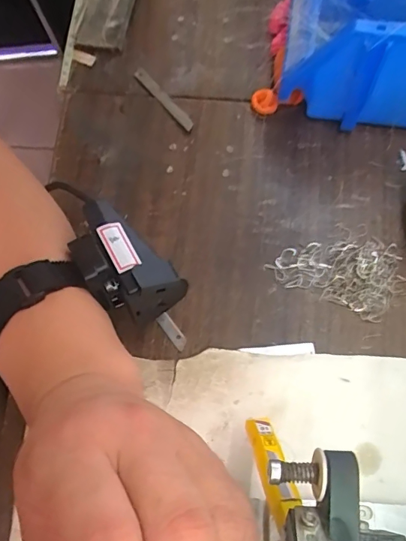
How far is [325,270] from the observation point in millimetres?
338

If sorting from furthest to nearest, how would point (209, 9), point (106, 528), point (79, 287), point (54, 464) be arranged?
1. point (209, 9)
2. point (79, 287)
3. point (54, 464)
4. point (106, 528)

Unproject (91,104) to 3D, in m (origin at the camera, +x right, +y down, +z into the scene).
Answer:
(-0.092, -0.129, 0.417)

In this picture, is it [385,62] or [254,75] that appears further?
[254,75]

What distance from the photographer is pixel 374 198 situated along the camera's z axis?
14.45 inches

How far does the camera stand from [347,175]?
0.374 m

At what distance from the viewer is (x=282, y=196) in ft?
1.209

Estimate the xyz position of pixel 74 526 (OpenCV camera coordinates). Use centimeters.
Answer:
(-3.5, 6.9, 11.0)

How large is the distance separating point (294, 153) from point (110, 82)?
0.167 metres

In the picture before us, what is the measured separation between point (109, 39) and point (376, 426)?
38.2 cm

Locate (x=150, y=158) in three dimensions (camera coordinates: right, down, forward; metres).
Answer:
(-0.041, -0.082, 0.388)

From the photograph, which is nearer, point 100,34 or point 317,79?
point 317,79

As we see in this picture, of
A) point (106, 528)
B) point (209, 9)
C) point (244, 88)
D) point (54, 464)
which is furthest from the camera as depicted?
point (209, 9)

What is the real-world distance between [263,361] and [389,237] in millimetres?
139

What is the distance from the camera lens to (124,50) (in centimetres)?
43.8

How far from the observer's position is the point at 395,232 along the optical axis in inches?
13.91

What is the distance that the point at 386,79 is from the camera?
36.1 centimetres

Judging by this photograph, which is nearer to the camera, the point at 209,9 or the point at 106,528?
the point at 106,528

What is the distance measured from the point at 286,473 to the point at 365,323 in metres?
0.189

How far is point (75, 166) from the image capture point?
1.276 feet

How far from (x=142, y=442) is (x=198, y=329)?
181 millimetres

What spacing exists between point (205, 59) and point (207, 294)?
21.5 cm

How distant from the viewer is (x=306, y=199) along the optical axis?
367mm
